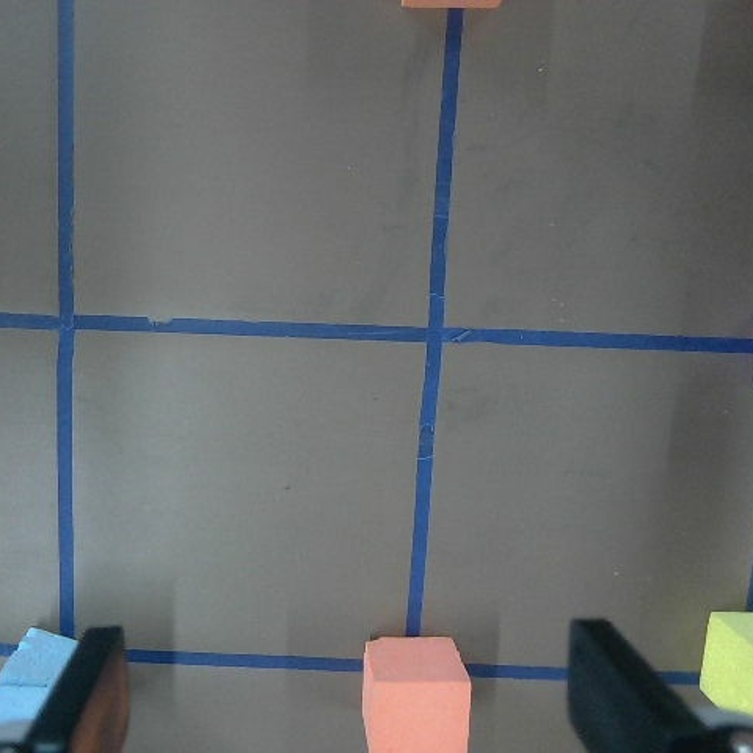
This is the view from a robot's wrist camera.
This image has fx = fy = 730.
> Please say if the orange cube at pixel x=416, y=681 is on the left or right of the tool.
right
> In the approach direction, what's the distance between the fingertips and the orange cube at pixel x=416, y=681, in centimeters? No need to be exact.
29
